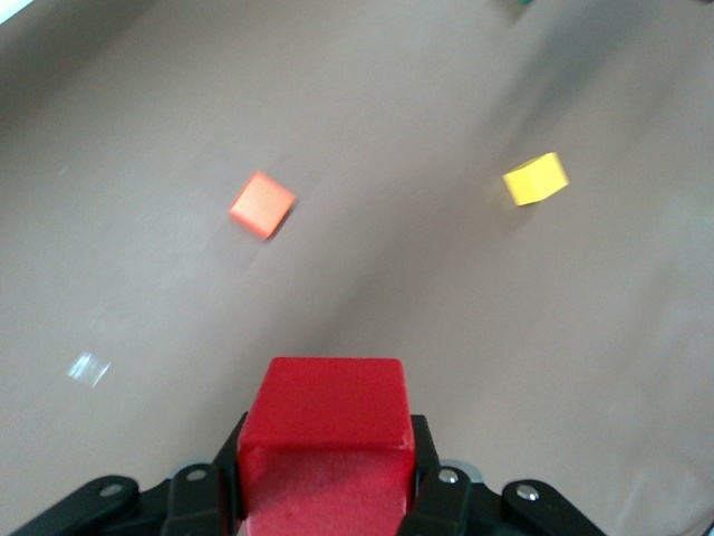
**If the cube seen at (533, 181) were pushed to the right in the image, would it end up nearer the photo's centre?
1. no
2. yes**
1. no

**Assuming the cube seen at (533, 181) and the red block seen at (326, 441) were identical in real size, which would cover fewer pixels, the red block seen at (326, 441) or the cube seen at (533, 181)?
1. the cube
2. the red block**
1. the cube

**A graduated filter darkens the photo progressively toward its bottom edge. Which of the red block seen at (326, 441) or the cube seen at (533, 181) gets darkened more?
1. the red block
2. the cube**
1. the red block

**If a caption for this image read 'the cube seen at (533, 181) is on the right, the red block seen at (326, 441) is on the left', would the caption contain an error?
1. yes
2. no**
2. no

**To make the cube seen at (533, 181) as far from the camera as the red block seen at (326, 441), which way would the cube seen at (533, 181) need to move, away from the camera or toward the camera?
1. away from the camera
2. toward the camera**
2. toward the camera

